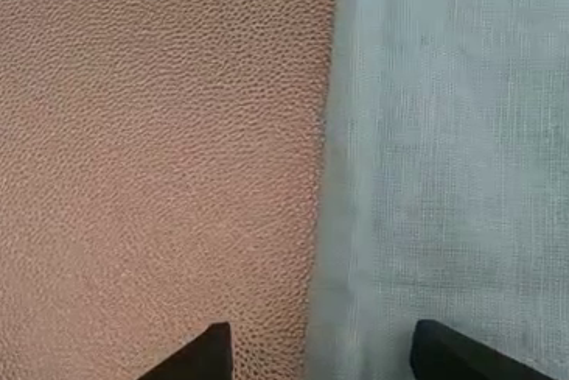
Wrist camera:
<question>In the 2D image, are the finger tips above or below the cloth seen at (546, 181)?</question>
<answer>Below.</answer>
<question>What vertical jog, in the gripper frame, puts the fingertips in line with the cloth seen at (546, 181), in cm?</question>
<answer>Up by 3.1 cm.</answer>
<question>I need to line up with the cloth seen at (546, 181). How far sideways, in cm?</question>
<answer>Right by 5.0 cm.</answer>
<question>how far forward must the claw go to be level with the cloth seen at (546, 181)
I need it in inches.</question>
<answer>Approx. 0.6 in.</answer>
